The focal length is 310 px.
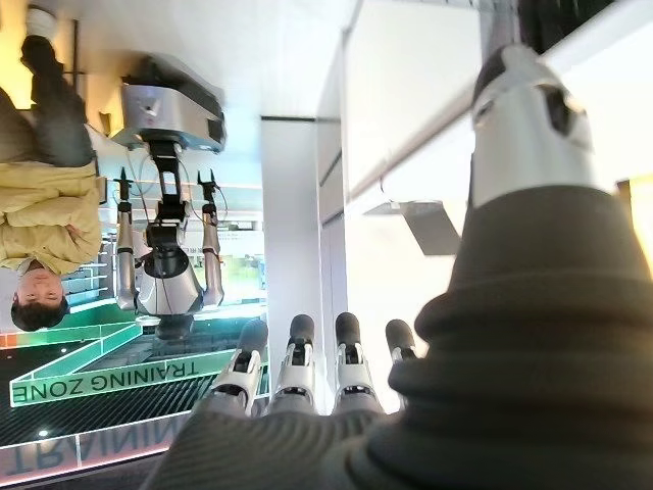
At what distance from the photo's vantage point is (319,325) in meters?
1.91

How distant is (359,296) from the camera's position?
120.8cm

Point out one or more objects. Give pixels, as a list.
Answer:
- yellow jacket (42, 218)
